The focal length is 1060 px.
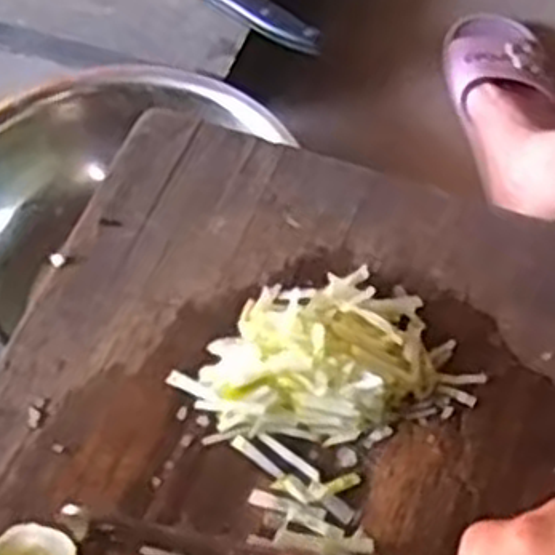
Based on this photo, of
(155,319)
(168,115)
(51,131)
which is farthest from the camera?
(51,131)

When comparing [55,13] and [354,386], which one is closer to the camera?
[354,386]

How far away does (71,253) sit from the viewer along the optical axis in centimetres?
62.2

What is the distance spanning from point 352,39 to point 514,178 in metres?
0.320

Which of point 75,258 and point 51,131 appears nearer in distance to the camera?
point 75,258

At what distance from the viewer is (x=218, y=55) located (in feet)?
3.256

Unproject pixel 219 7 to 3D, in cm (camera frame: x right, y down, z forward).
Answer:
(-5.4, -25.7, 100.8)

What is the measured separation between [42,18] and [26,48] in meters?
0.035

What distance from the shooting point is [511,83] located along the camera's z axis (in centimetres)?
99.4

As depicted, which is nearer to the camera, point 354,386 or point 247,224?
point 354,386

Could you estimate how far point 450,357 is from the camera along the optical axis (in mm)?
563

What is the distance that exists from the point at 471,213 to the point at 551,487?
0.168 meters

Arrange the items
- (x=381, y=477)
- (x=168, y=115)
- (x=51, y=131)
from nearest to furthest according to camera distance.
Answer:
(x=381, y=477) → (x=168, y=115) → (x=51, y=131)

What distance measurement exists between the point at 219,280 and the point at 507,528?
0.252 meters

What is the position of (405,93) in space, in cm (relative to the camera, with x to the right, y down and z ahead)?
(13.4, -19.3, 110.1)

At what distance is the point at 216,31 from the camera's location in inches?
39.57

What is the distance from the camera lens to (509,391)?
555mm

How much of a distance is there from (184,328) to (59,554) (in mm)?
135

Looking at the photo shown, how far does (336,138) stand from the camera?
108.7cm

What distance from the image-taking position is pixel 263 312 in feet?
1.900

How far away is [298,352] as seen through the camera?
549mm

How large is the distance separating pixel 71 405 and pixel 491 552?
258 millimetres

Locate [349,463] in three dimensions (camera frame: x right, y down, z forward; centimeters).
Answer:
(3.7, 9.5, 54.4)
